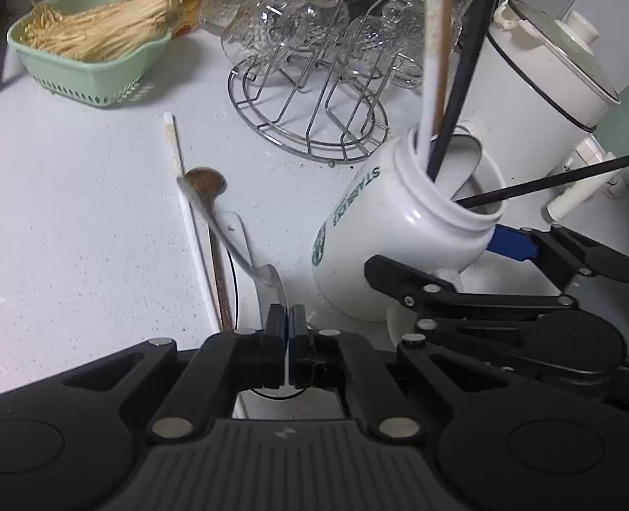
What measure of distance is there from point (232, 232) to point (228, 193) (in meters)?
0.036

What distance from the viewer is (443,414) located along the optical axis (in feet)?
0.222

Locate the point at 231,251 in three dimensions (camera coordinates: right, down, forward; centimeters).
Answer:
(-5.6, -0.2, 25.8)

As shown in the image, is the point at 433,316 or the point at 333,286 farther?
the point at 333,286

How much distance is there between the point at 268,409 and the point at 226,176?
0.570 ft

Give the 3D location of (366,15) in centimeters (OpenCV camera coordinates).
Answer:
(5.1, -21.6, 30.1)

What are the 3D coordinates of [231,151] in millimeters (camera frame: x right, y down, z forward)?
(-67, -85, 303)

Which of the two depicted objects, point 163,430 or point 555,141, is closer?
point 163,430

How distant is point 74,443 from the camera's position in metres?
0.049

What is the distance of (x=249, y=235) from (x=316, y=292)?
6.1 cm

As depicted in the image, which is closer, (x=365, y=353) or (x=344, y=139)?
(x=365, y=353)

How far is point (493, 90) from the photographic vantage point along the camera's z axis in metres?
0.335

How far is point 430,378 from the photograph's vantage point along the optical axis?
0.253 ft

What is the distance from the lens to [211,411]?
0.066 m

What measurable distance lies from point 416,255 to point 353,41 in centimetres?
23.8

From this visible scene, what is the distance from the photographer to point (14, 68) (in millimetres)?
262

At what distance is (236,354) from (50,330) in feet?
0.550

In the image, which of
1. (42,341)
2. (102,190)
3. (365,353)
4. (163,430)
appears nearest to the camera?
(163,430)

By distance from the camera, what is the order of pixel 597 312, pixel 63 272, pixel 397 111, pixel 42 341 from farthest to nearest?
pixel 397 111, pixel 63 272, pixel 42 341, pixel 597 312

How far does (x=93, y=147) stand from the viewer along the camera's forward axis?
25.8 centimetres

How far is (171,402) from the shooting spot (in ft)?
0.217

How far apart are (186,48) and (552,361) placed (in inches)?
16.25

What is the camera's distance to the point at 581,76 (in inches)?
10.40
